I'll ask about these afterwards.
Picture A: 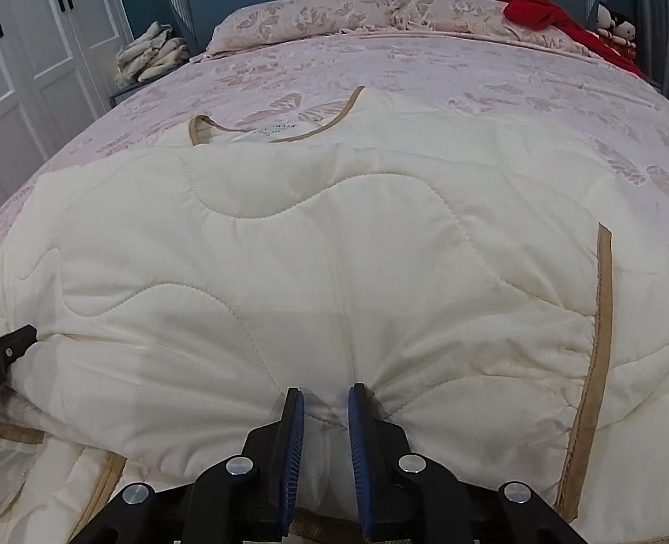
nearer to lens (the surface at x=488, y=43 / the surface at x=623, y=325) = surface at x=623, y=325
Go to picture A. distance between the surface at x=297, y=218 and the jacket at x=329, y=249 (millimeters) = 19
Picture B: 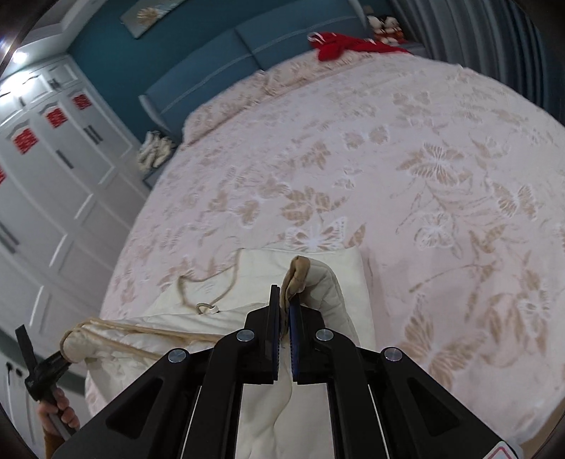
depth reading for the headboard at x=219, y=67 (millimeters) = 1304
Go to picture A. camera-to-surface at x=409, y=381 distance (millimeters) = 109
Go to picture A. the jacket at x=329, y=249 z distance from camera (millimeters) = 127
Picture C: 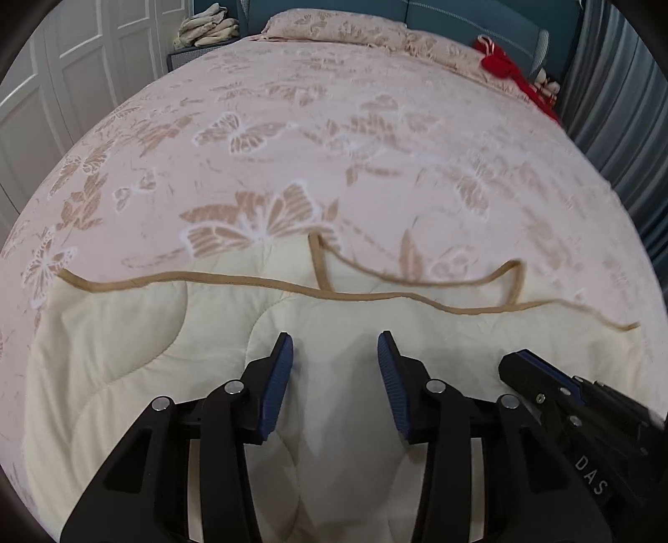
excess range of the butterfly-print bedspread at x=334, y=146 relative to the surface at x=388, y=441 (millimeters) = 180
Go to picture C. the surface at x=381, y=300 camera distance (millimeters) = 152
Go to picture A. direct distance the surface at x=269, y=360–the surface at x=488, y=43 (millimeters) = 1083
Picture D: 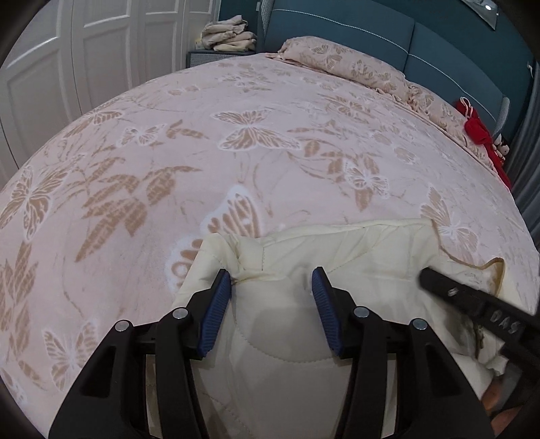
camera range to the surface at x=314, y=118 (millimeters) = 319
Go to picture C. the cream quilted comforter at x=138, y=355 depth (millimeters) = 114
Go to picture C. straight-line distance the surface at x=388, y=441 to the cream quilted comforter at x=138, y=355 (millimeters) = 148
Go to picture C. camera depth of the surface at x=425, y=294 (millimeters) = 170
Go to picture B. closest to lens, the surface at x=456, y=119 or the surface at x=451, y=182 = surface at x=451, y=182
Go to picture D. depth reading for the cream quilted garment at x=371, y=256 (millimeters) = 146
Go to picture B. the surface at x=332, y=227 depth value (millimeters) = 356
